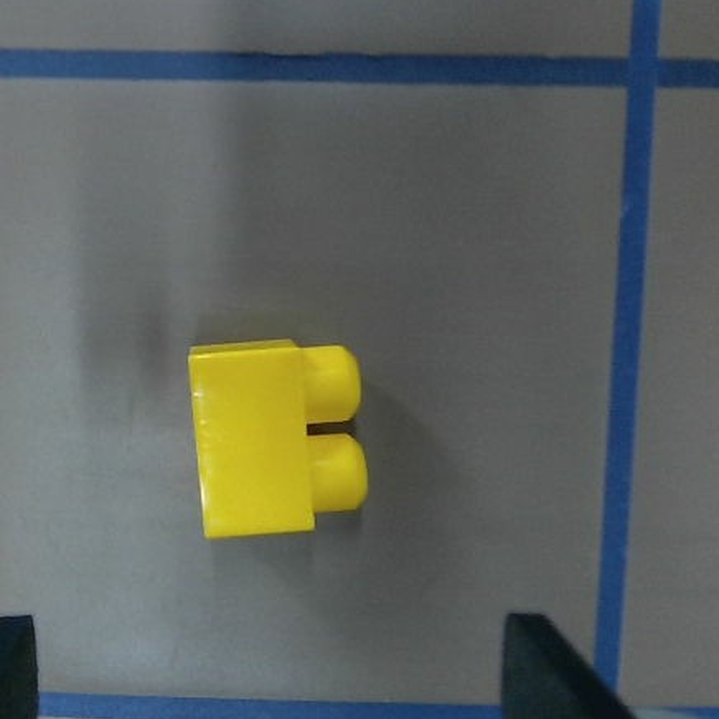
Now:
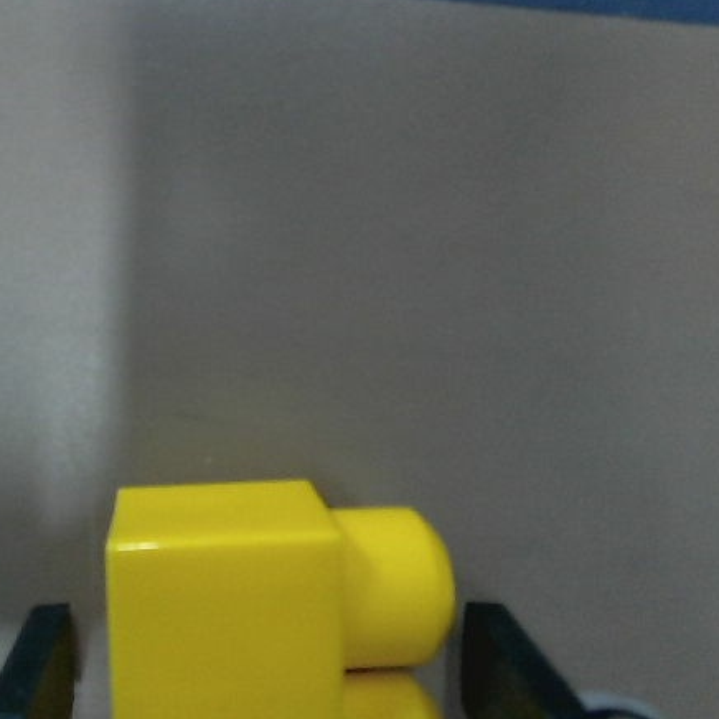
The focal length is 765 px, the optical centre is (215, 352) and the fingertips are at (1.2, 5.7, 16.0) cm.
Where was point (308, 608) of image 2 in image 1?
[286, 384]
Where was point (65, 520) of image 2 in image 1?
[165, 363]
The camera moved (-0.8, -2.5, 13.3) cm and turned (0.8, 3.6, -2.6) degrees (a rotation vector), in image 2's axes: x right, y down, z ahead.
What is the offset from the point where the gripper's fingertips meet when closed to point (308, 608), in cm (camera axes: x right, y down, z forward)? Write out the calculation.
Same point in image 1: (286, 384)
Lens distortion: small
With the camera's turn undone = (286, 384) rotated by (-0.8, -3.6, 2.6) degrees = (236, 397)
Shift in y = 397 - 608 = -211 px
Pixels from centre = 397 - 352 = 45 px
Depth = (focal length · move down - pixels from centre · move ahead) / shift = (765 · (-2.5) - 45 · 13.3) / (-211) = (-1912.5 - 598.5) / (-211) = -2511 / (-211) = 11.9 cm
Right of the camera = (x - centre x) · depth / focal length = (308 - 215) · 11.9 / 765 = 1.4 cm
Down from the camera = (y - centre y) · depth / focal length = (608 - 352) · 11.9 / 765 = 4.0 cm
From the fingertips = (right, down, depth) - fingertips = (1.4, 4.0, 11.9) - (1.2, 5.7, 16.0) = (0.2, -1.7, -4.1) cm
Between the fingers? no
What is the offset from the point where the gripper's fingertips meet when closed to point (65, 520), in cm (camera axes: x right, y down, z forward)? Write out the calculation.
Same point in image 1: (165, 363)
Lens distortion: small
With the camera's turn undone = (165, 363) rotated by (-0.8, -3.6, 2.6) degrees = (116, 370)
Shift in y = 370 - 520 = -150 px
Pixels from centre = 370 - 352 = 18 px
Depth = (focal length · move down - pixels from centre · move ahead) / shift = (765 · (-2.5) - 18 · 13.3) / (-150) = (-1912.5 - 239.4) / (-150) = -2151.9 / (-150) = 14.3 cm
Right of the camera = (x - centre x) · depth / focal length = (65 - 215) · 14.3 / 765 = -2.8 cm
Down from the camera = (y - centre y) · depth / focal length = (520 - 352) · 14.3 / 765 = 3.1 cm
From the fingertips = (right, down, depth) - fingertips = (-2.8, 3.1, 14.3) - (1.2, 5.7, 16.0) = (-4.0, -2.6, -1.7) cm
Between the fingers? no
